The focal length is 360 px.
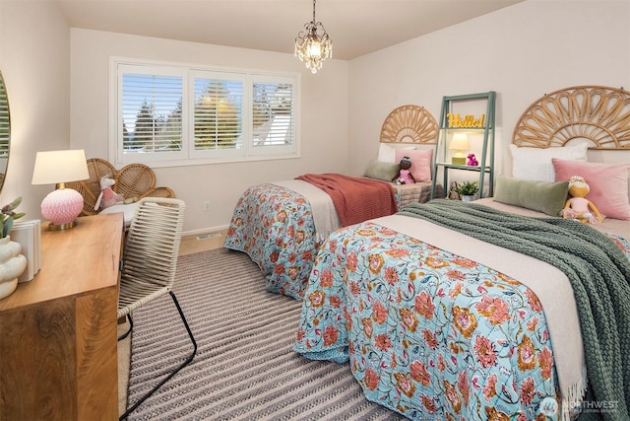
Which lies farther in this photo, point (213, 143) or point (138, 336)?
point (213, 143)

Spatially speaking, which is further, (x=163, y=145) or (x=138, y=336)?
(x=163, y=145)

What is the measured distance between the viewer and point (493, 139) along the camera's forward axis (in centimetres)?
364

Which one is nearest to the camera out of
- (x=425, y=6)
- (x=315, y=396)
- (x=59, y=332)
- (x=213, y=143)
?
(x=59, y=332)

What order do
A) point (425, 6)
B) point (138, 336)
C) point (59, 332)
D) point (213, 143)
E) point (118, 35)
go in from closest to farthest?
point (59, 332) < point (138, 336) < point (425, 6) < point (118, 35) < point (213, 143)

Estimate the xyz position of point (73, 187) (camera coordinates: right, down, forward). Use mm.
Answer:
(-2520, -236, 3764)

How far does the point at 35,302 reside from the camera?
3.88ft

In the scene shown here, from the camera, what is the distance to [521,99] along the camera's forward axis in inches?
134

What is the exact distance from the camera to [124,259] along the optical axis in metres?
2.21

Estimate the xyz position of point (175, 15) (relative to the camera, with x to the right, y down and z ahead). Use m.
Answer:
(-1.36, -1.90, 3.53)

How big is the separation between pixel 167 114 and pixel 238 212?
1.63 m

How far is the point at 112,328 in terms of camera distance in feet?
4.24

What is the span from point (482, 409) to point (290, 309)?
5.69ft

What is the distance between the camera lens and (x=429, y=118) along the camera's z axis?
438cm

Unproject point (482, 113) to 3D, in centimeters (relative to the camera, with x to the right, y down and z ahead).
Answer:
(175, -101, 377)

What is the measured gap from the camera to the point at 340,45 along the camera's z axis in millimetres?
4758

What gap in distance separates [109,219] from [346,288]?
1588mm

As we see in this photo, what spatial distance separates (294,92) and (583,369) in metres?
4.79

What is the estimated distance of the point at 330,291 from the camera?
209 cm

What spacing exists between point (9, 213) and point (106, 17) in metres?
3.07

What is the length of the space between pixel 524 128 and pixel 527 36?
82 cm

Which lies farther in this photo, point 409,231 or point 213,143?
point 213,143

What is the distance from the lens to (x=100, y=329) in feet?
4.17
